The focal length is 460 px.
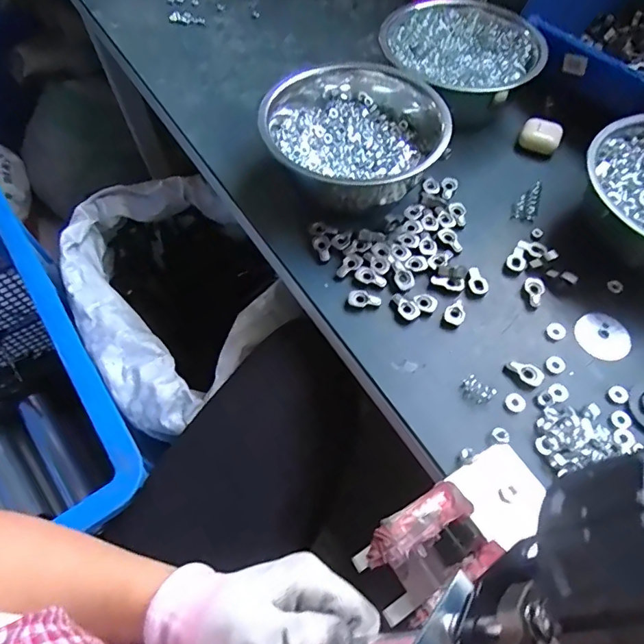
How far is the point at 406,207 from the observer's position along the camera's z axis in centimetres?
47.2

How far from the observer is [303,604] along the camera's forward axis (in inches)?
9.08

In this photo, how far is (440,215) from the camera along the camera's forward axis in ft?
1.54

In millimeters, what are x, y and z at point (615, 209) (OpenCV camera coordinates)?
(261, -100, 409)

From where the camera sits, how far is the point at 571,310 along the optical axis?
1.392ft

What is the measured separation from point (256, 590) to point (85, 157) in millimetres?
1031

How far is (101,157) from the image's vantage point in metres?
1.01

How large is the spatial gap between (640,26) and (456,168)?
0.34 m

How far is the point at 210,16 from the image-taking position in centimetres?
62.5

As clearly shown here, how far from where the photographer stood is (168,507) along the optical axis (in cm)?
49.4

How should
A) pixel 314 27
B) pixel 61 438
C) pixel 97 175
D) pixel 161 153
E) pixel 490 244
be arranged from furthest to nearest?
pixel 97 175
pixel 61 438
pixel 161 153
pixel 314 27
pixel 490 244

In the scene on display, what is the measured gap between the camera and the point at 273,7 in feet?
2.11

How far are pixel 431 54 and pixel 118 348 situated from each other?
510 millimetres

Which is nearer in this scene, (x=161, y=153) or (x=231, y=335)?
(x=231, y=335)

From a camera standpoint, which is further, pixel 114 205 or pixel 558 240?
pixel 114 205

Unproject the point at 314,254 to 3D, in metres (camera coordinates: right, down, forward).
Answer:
(-0.008, -0.066, 0.447)

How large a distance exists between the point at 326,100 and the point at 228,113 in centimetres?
12.0

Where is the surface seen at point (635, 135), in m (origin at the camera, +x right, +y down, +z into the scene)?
(0.306, -0.181, 0.448)

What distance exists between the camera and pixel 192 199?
0.70 metres

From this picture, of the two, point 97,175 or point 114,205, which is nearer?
point 114,205

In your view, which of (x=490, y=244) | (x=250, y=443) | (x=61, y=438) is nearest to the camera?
(x=490, y=244)

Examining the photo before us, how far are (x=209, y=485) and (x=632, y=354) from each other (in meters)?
0.44

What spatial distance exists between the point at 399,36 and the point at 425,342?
0.35m
